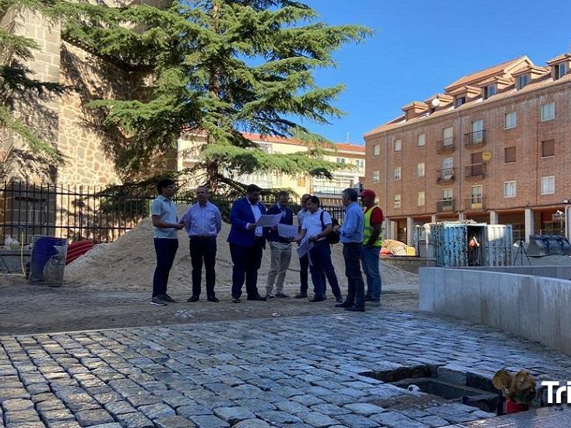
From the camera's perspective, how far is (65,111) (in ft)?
74.0

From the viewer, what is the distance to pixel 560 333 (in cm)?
533

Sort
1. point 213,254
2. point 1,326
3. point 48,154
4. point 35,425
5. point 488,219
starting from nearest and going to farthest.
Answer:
point 35,425 → point 1,326 → point 213,254 → point 48,154 → point 488,219

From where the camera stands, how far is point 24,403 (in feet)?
11.7

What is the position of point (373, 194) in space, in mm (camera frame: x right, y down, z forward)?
(1265, -286, 8604)

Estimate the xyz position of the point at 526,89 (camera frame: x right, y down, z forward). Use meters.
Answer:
(17.22, -8.91, 42.52)

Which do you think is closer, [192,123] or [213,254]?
[213,254]

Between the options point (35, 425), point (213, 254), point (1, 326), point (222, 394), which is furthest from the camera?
point (213, 254)

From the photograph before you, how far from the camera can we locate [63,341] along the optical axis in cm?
584

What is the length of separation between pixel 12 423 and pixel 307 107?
1829 centimetres

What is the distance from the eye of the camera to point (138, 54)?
22.4m

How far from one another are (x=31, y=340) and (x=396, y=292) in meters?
8.23

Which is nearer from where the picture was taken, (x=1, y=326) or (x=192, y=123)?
(x=1, y=326)

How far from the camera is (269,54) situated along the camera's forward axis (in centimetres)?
2194

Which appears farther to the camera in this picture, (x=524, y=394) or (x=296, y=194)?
(x=296, y=194)

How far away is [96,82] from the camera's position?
23.7m

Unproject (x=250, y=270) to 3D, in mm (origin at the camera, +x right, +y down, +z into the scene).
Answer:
(-578, 933, 9941)

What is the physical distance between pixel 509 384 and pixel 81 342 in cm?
396

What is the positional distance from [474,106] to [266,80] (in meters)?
30.0

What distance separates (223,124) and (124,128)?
3537 mm

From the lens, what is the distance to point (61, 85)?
19.8m

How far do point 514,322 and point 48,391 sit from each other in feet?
15.3

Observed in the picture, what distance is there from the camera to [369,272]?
9.11 m
